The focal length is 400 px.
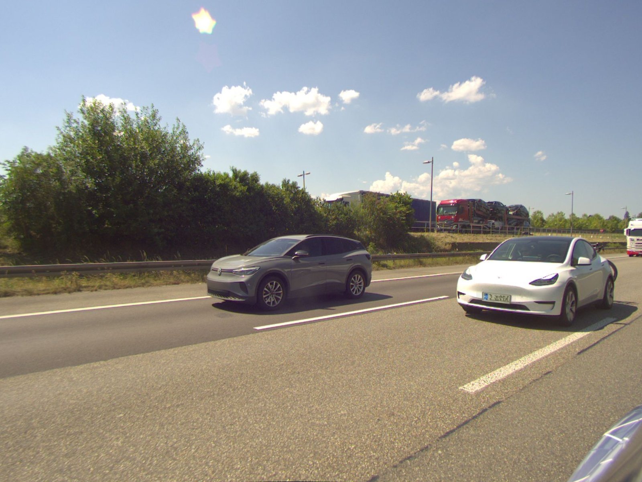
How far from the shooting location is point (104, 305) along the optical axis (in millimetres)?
8834

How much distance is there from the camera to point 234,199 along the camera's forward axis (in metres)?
19.0

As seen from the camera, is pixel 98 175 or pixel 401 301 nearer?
pixel 401 301

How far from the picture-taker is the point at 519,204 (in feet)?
171

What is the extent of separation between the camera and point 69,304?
8675 mm

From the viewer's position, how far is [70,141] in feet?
49.8

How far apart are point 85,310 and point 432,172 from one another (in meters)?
31.3

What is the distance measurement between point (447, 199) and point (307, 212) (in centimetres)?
2461

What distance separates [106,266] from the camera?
1184cm

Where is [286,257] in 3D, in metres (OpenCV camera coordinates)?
(-0.77, 0.36, 8.82)

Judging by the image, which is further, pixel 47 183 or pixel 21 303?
pixel 47 183

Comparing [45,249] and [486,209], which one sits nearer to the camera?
[45,249]

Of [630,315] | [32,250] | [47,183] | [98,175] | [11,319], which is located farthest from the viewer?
[98,175]

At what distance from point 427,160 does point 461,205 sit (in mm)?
8513

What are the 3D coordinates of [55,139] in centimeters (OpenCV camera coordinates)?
(-1011, -372, 1455)

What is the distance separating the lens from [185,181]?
1617 centimetres

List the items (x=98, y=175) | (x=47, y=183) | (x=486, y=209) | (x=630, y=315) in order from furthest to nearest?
(x=486, y=209), (x=98, y=175), (x=47, y=183), (x=630, y=315)

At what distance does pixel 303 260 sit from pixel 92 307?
4851 mm

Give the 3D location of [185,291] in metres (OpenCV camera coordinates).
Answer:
(-3.86, 1.38, 11.15)

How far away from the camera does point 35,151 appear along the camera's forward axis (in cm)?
1302

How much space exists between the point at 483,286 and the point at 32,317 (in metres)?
8.62

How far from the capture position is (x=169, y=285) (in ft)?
41.0

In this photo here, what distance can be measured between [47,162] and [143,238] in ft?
15.4
